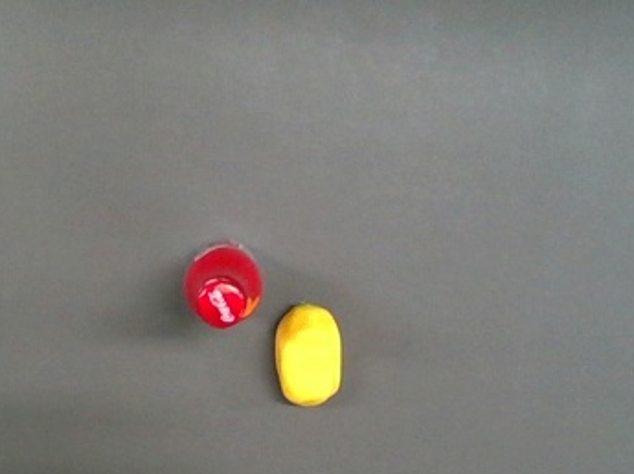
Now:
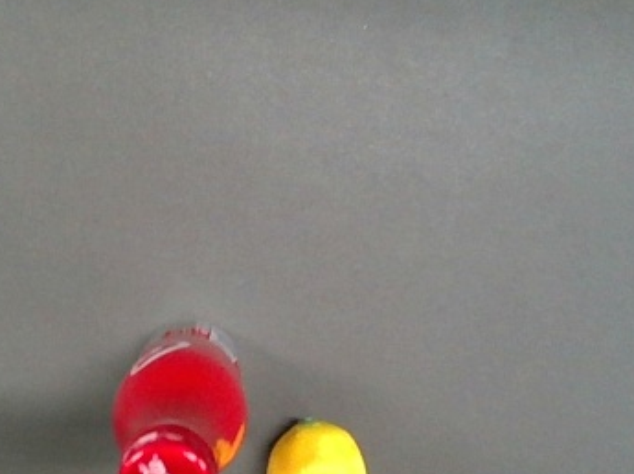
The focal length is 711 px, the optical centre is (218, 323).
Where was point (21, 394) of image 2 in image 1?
[111, 288]
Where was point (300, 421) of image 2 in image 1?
[297, 304]
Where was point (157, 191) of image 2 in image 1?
[202, 152]
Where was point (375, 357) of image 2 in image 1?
[347, 263]
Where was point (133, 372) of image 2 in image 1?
[189, 264]
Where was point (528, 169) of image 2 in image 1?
[451, 136]
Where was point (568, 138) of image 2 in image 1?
[478, 115]
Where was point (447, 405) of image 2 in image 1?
[396, 296]
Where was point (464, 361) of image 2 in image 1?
[407, 266]
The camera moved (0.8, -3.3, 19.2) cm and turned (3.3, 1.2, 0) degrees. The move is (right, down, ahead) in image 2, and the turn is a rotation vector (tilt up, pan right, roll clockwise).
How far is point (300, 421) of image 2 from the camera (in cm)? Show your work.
Match in image 1: (297, 304)
Lens distortion: small
With the camera's turn undone = (297, 304) rotated by (-3.3, -1.2, 0) degrees = (282, 345)
Shift in y = 345 - 421 = -76 px
Pixels from centre = 345 - 323 = 22 px
Depth = (focal length * move down - pixels from centre * move ahead) / shift = (711 * (-3.3) - 22 * 19.2) / (-76) = (-2346.3 - 422.4) / (-76) = -2768.7 / (-76) = 36.4 cm
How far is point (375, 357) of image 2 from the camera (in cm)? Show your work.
Match in image 1: (347, 263)
Lens distortion: small
With the camera's turn undone = (347, 263) rotated by (-3.3, -1.2, 0) degrees = (331, 304)
Shift in y = 304 - 357 = -53 px
Pixels from centre = 304 - 323 = -19 px
Depth = (focal length * move down - pixels from centre * move ahead) / shift = (711 * (-3.3) - (-19) * 19.2) / (-53) = (-2346.3 - (-364.8)) / (-53) = -1981.5 / (-53) = 37.4 cm
